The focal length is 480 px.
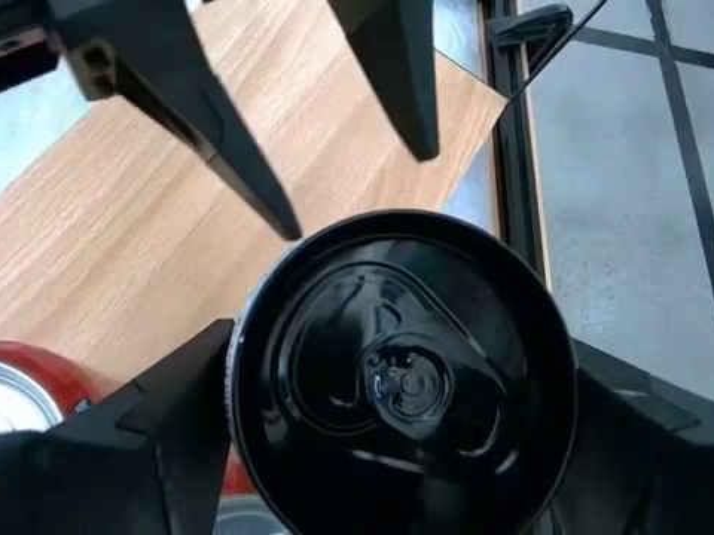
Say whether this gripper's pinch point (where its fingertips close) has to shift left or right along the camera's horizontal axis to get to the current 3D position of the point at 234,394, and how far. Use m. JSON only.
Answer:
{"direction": "left", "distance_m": 0.024}

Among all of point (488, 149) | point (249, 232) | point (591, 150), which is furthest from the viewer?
point (591, 150)

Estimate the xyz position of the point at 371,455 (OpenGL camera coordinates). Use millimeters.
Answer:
(2, -33, -84)

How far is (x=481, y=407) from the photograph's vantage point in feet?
0.285

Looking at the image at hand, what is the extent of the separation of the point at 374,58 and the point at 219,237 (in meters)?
0.128

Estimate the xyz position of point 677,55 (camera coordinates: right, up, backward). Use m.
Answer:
(1.097, 0.728, -1.712)

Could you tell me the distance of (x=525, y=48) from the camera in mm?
383

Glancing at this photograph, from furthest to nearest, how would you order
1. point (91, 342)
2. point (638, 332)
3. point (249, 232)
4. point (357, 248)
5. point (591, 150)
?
point (591, 150), point (638, 332), point (249, 232), point (91, 342), point (357, 248)

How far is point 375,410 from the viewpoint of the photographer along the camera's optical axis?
0.281ft

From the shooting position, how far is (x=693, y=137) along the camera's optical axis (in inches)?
63.55

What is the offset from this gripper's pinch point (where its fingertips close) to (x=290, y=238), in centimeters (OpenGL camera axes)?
(-2.6, 2.8, -4.7)

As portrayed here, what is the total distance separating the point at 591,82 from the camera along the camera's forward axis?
1573 mm

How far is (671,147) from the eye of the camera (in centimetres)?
157.5

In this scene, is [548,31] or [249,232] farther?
[548,31]

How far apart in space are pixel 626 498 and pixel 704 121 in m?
1.992

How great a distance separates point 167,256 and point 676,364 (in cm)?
149.3

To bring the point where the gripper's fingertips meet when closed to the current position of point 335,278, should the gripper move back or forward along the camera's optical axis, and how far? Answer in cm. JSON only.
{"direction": "back", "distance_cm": 2.0}

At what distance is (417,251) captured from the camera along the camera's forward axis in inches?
3.62

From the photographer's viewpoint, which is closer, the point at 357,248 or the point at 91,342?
the point at 357,248

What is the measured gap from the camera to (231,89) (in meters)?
0.278

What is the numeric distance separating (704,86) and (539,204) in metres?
1.797

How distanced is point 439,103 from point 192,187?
165 mm

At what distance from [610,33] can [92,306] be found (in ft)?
6.295

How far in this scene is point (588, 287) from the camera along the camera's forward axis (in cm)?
134.6

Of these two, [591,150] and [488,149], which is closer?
[488,149]

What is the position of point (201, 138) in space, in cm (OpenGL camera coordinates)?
(-4.5, 3.7, -13.6)

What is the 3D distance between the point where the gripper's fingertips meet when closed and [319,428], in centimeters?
2.9
